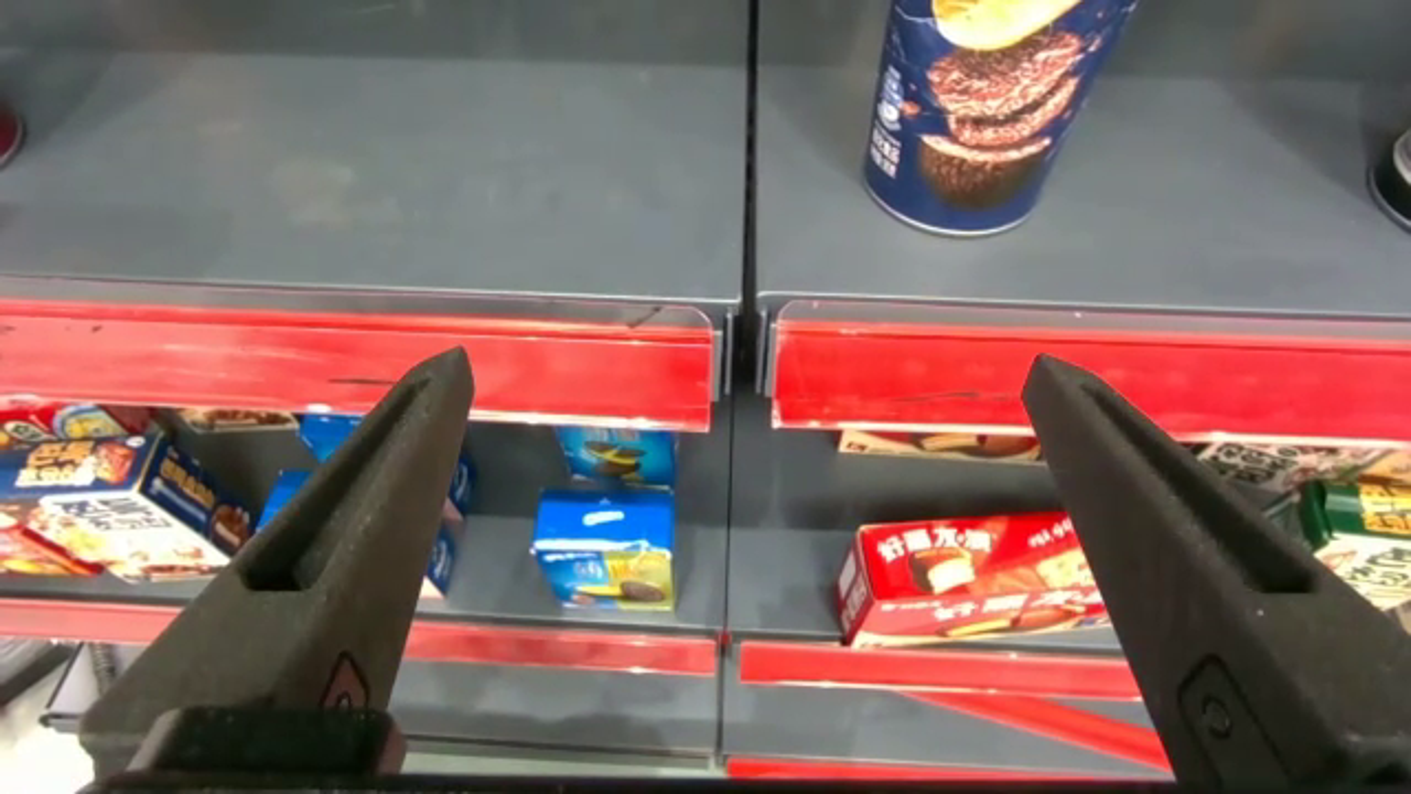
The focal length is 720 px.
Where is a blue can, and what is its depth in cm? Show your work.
Pixel: (993, 62)
Opposite edges: (875, 93), (1069, 121)
Size in pixels = sqrt((1069 - 875)^2 + (121 - 93)^2) = 196 px
Actual size: about 6.3 cm
Distance from the camera = focal length * actual size / size in pixels = 720 * 6.3 / 196 = 23.1 cm
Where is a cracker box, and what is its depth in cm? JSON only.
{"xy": [953, 576], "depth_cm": 50.1}
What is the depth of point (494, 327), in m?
0.25
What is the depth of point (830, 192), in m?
0.28
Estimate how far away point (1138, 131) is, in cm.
29.6
